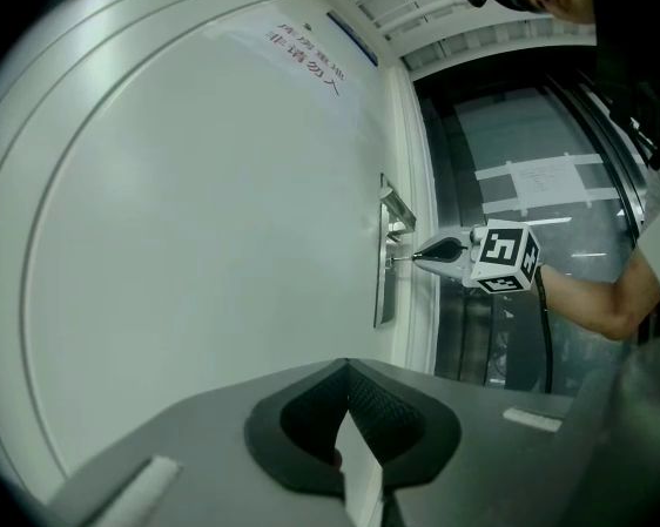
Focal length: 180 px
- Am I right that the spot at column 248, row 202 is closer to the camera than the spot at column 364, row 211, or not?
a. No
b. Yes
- b
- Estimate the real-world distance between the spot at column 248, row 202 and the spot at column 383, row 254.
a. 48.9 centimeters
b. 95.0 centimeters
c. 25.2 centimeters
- c
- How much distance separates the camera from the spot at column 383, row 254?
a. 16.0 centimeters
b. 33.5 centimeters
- b
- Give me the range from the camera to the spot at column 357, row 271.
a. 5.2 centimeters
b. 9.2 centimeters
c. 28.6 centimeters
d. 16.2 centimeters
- c
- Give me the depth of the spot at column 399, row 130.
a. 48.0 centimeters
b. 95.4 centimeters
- a
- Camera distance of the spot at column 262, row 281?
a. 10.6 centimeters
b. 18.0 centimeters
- b
